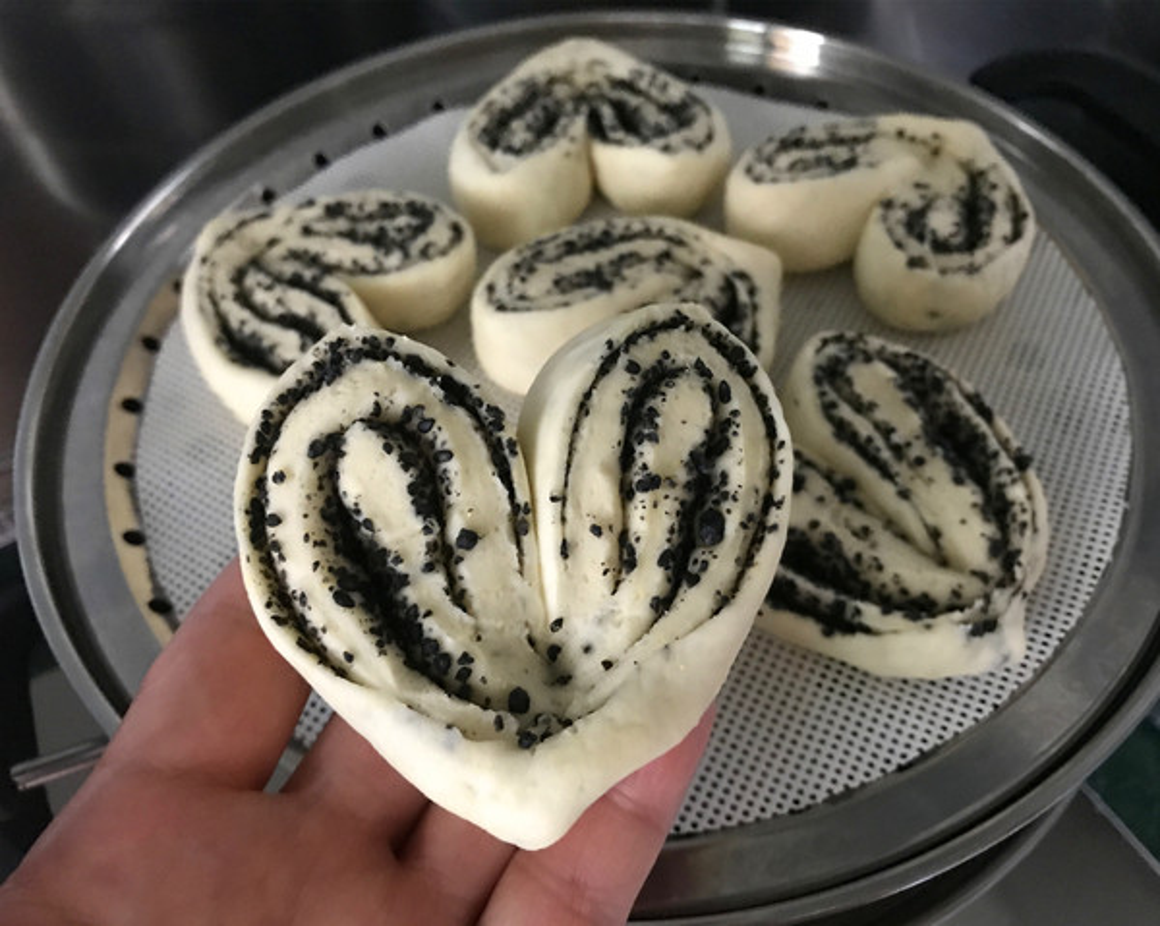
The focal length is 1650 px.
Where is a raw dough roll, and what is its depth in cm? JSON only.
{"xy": [515, 565], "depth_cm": 28.1}
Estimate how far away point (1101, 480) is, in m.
0.366
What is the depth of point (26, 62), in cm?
45.6
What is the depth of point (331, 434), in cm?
28.7
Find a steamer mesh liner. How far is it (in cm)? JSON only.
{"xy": [770, 683], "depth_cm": 34.4}
